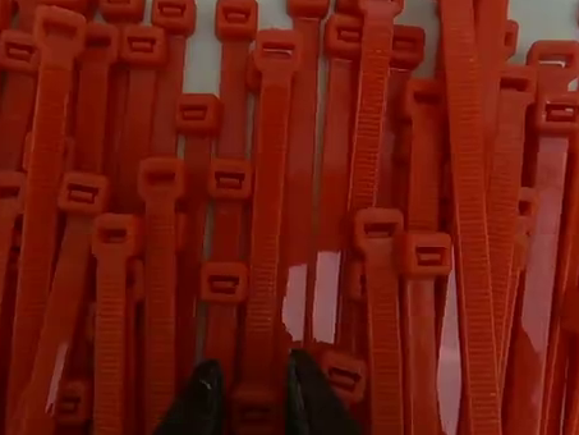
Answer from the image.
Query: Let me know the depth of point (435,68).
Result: 10.8 centimeters
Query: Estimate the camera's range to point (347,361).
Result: 9.6 centimeters
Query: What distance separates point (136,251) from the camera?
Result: 9.4 centimeters
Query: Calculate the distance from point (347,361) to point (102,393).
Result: 4.6 centimeters
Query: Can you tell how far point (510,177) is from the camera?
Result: 9.9 centimeters
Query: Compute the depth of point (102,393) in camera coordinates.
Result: 9.1 centimeters
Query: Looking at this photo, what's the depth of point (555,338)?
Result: 10.1 centimeters
